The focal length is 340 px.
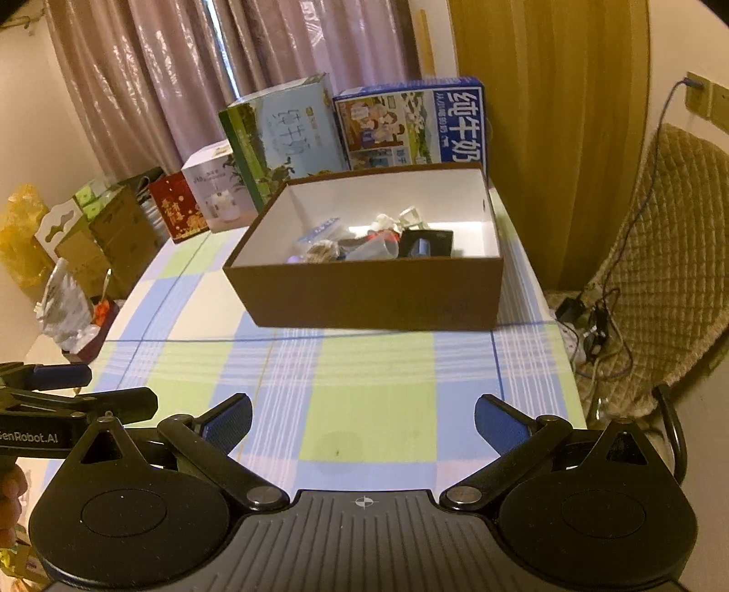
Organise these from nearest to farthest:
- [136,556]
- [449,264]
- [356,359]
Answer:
[136,556] → [449,264] → [356,359]

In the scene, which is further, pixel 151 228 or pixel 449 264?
pixel 151 228

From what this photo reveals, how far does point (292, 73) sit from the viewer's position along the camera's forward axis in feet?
3.938

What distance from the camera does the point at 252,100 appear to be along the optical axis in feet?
1.649

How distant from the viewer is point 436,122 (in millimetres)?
550

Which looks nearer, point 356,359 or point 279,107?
point 356,359

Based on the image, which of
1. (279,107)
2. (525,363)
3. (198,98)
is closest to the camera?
(525,363)

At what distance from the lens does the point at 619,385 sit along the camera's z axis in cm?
61.1

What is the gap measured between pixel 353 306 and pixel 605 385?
62.1cm

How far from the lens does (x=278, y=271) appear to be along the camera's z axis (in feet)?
1.289

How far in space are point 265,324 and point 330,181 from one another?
26.6 cm

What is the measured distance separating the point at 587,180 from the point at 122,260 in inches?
64.78

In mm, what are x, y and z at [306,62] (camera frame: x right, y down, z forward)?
(-243, -1086, 1157)

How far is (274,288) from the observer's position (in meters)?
0.420

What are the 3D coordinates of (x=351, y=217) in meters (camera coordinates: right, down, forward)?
(-0.020, -0.177, 0.603)

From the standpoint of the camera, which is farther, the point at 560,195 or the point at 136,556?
the point at 560,195

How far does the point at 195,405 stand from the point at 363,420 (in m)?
0.239

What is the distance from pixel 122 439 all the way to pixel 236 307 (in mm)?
501

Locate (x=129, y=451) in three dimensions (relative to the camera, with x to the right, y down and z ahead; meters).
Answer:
(-0.054, 0.031, 0.060)

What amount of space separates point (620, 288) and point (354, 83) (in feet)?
4.232

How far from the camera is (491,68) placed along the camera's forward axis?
52.4 centimetres

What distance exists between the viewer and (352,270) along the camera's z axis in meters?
0.372

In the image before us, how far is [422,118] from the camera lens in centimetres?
54.9
